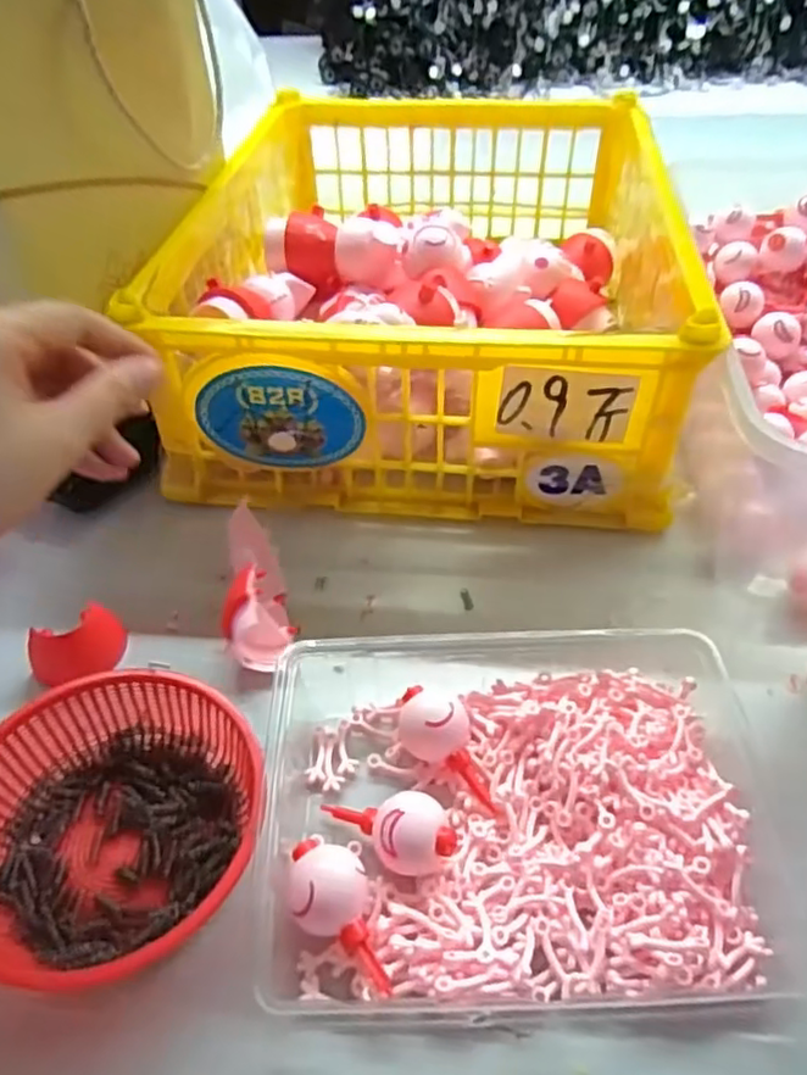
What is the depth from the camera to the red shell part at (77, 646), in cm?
41.9
